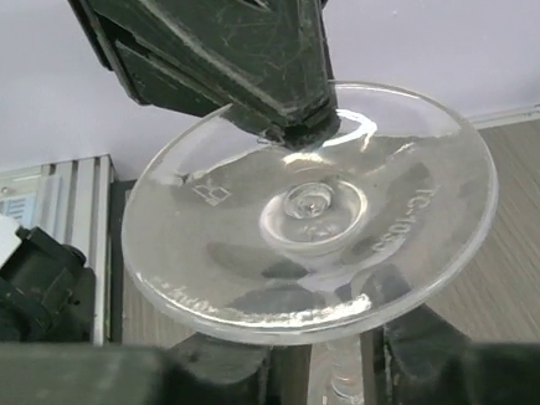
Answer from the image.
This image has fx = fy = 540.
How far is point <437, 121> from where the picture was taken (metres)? That's 0.103 metres.
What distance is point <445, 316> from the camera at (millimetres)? I'd estimate 552 millimetres.
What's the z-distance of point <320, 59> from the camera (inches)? 4.8 inches from the camera.
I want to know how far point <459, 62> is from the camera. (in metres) It's about 0.795 metres away.
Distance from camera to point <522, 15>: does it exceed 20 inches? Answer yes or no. Yes
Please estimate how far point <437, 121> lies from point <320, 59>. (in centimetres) Close to 3.3 centimetres.
